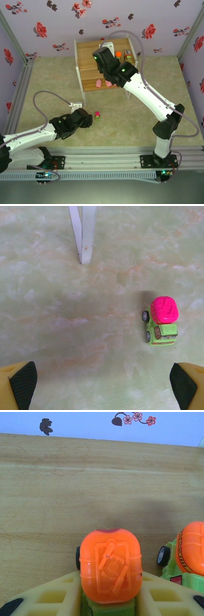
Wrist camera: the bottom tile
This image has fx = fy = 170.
Depth estimate for the shelf at pixel (x=53, y=484), please.
14.4 centimetres.

Depth estimate for the surface at (x=177, y=495), please.
15.0 centimetres.

Depth estimate for the surface at (x=98, y=495), please.
14.1 centimetres.

Depth estimate for the surface at (x=146, y=502), please.
14.2 centimetres.

Depth estimate for the surface at (x=195, y=497), please.
15.1 centimetres.

Depth estimate for the surface at (x=181, y=522), please.
13.2 centimetres.

Is the camera more than 4.2 centimetres away from the surface at (x=105, y=555)? True or false?
True.

